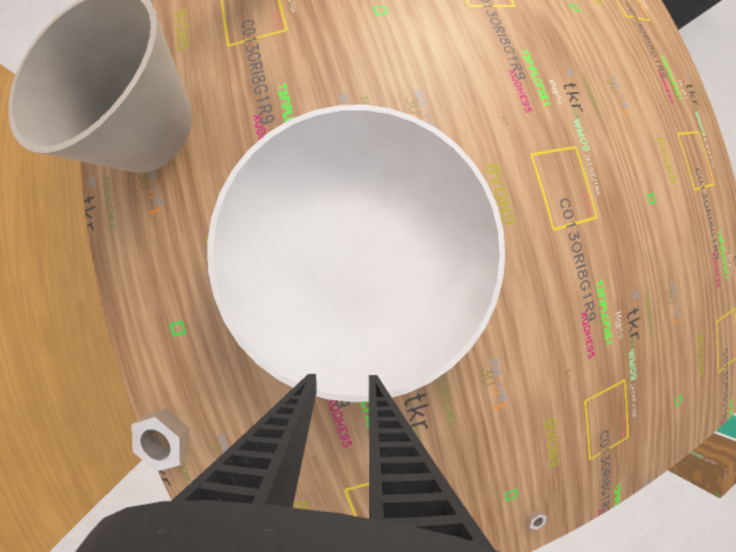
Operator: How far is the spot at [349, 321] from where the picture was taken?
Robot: 0.206 metres
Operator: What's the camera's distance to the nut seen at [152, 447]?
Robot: 0.190 metres
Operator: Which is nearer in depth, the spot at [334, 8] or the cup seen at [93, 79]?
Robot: the cup seen at [93, 79]
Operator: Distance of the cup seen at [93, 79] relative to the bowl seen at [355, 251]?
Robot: 0.189 metres
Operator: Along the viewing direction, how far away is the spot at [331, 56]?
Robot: 0.210 metres
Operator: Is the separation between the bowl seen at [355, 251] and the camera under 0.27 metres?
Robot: yep
